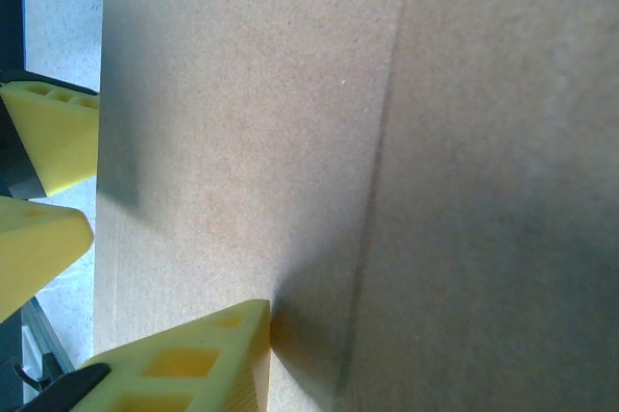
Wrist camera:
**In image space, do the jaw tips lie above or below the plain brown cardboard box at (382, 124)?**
Below

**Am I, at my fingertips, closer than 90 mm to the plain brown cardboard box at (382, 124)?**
Yes

